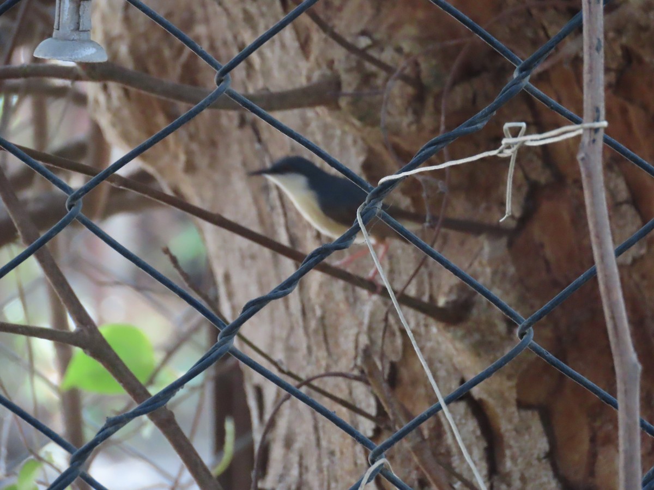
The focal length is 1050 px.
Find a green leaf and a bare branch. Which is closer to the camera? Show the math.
Green leaf: at (124, 350), depth: about 50.1 cm
Bare branch: at (258, 238), depth: about 42.4 cm
Compare the depths: 42.4 < 50.1
Closer to the camera: bare branch
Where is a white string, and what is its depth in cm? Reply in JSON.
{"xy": [510, 150], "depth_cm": 32.3}
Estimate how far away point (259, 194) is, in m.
0.609
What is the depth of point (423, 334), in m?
0.515
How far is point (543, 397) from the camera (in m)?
0.487
